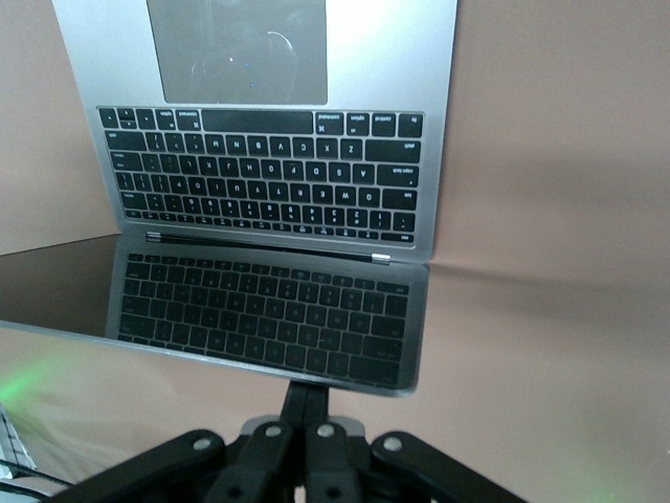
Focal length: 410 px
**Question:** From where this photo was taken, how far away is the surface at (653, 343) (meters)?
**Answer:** 0.322 meters from the camera.

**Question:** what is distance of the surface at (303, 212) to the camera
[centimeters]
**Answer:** Somewhere near 33.8 centimeters.

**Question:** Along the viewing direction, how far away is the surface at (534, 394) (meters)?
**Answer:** About 0.371 meters.

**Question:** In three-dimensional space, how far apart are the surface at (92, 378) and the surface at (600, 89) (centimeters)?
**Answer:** It's about 62.3 centimeters.

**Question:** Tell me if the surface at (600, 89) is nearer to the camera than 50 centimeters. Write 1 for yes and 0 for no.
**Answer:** 1

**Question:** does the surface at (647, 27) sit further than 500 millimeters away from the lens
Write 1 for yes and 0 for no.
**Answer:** 0

